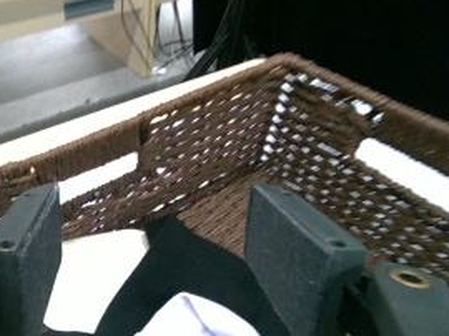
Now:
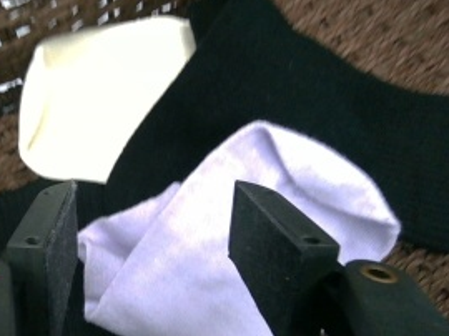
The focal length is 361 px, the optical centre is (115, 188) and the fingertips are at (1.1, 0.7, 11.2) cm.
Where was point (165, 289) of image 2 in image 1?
out of view
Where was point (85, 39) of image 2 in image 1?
[82, 242]
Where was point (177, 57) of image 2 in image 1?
[138, 252]
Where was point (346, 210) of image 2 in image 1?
out of view
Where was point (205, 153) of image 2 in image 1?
[154, 312]
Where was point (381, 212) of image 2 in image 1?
out of view
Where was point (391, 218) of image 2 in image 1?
out of view
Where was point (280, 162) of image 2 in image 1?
[198, 317]
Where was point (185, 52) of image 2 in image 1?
[144, 249]
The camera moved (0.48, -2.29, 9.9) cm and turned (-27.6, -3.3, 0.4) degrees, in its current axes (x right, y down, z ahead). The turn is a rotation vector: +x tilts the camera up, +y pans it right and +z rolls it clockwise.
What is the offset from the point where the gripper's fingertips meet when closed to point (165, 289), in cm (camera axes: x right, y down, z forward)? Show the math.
Match in image 1: out of view, so can't triangulate
Depth ≈ 13.3 cm
Right of the camera = (x − centre x) × depth ÷ focal length = (165 − 115) × 13.3 ÷ 361 = 1.8 cm
Down from the camera = (y − centre y) × depth ÷ focal length = (289 − 188) × 13.3 ÷ 361 = 3.7 cm
From the fingertips = (right, down, depth) − fingertips = (1.8, 3.7, 13.3) − (1.1, 0.7, 11.2) = (0.7, 3.0, 2.1) cm
Between the fingers? no
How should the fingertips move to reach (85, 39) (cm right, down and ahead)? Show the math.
Match in image 1: (82, 242)
Lens distortion: small, but the parallax is too slight for a reliable depth
Depth ≈ 16.9 cm
Right of the camera = (x − centre x) × depth ÷ focal length = (85 − 115) × 16.9 ÷ 361 = -1.4 cm
Down from the camera = (y − centre y) × depth ÷ focal length = (39 − 188) × 16.9 ÷ 361 = -7.0 cm
From the fingertips = (right, down, depth) − fingertips = (-1.4, -7.0, 16.9) − (1.1, 0.7, 11.2) = (-2.5, -7.7, 5.7) cm
Between the fingers? no
